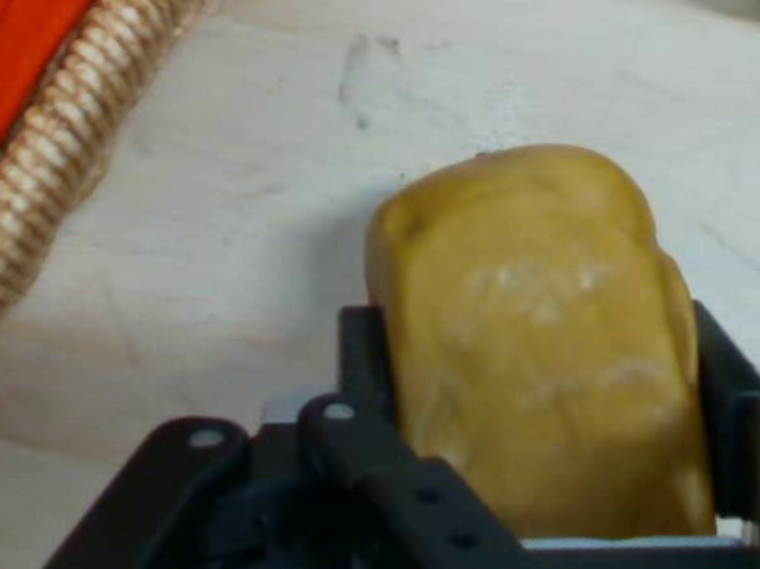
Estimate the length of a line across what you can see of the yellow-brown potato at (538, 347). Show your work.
Physical span ≈ 4.6 cm
Opposite edges: (390, 362), (696, 332)
Span in pixels = √((696 - 390)² + (362 - 332)²) = 307 px
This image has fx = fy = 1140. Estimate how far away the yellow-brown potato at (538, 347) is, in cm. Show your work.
Depth = focal length · physical span / span in pixels = 1140 · 4.6 / 307 = 17.1 cm
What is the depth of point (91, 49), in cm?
16.4
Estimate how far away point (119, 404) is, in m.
0.222
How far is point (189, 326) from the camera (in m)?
0.225
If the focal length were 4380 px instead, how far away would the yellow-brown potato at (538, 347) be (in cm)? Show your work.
Depth = focal length · physical span / span in pixels = 4380 · 4.6 / 307 = 65.6 cm
